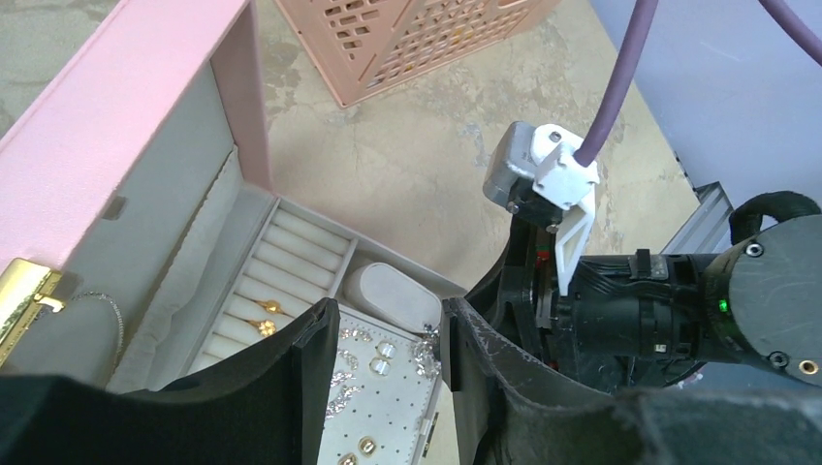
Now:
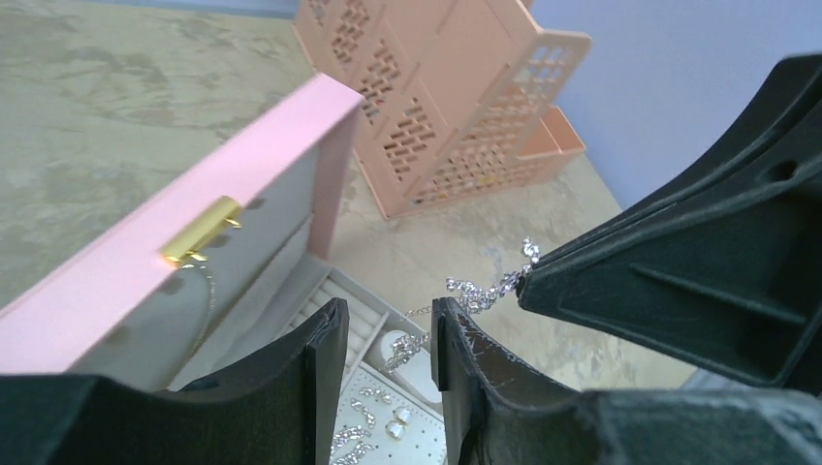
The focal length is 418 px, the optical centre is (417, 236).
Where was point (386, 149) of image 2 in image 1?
[328, 15]
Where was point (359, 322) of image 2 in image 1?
[324, 253]
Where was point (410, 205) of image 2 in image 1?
[369, 87]
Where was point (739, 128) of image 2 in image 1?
moved
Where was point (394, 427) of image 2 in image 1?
[378, 365]
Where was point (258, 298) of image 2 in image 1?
[189, 270]
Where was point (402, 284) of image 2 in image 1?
[372, 185]
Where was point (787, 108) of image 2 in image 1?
moved
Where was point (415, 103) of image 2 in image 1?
out of view
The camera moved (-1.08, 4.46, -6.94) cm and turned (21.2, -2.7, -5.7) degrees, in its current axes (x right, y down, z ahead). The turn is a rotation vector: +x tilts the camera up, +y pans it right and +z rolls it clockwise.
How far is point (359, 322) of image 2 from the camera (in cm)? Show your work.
In image 1: (324, 253)
Lens distortion: small
Without the rotation = (324, 253) rotated by (-21.2, 2.7, 5.7) degrees = (328, 407)
Shift in y = 407 - 322 = 85 px
Pixels from centre = 407 - 236 = 171 px
Depth = (focal length * move down - pixels from centre * move ahead) / shift = (418 * 4.46 - 171 * (-6.94)) / 85 = (1864.28 - (-1186.74)) / 85 = 3051.02 / 85 = 35.9 cm
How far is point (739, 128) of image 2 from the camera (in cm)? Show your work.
In image 1: it moved, so can't triangulate
Depth: about 14.1 cm
